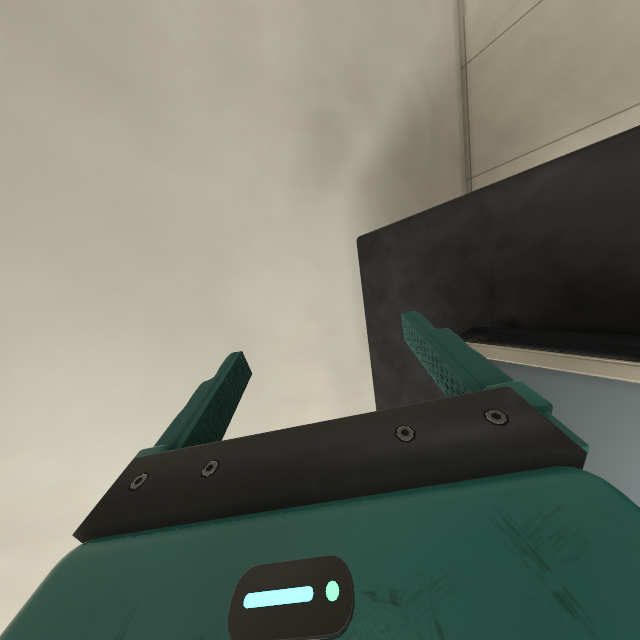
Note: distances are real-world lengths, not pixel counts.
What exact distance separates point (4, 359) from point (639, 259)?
70.9cm

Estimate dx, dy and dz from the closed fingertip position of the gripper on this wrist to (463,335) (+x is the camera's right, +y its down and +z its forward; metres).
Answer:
(0.115, -0.004, 0.031)

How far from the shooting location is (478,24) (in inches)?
34.87

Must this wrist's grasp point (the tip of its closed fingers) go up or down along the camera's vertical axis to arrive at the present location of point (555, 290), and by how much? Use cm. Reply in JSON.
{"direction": "up", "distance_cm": 4.0}

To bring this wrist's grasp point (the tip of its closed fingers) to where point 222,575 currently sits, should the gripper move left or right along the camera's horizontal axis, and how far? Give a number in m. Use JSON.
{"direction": "left", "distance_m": 0.018}

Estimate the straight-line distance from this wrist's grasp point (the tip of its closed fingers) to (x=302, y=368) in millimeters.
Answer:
475

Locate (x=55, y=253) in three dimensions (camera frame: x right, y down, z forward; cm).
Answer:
(-42.3, -10.6, 35.9)

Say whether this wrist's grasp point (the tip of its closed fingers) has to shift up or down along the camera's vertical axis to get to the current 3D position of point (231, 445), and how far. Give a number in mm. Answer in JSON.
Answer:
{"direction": "down", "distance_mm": 18}

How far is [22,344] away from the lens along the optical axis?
345 millimetres

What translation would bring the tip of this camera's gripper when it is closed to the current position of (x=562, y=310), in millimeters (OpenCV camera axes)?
(189, -25, 24)

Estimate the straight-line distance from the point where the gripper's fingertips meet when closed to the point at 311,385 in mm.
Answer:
504

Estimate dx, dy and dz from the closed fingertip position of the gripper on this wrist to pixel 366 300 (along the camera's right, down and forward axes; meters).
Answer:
(0.072, -0.048, 0.203)

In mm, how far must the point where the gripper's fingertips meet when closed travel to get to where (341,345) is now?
534

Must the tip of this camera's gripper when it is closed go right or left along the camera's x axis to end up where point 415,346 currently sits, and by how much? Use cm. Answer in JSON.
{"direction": "right", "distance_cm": 5.2}

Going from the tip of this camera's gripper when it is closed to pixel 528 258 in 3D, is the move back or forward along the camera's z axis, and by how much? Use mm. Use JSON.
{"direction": "forward", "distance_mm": 35}

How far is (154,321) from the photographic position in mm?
431

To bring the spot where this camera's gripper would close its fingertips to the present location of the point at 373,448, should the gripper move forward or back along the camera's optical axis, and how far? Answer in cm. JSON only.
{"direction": "back", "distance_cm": 10.0}

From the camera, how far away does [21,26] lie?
1.085 feet

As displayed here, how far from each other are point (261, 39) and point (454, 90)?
88.0cm

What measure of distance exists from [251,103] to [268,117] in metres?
0.042
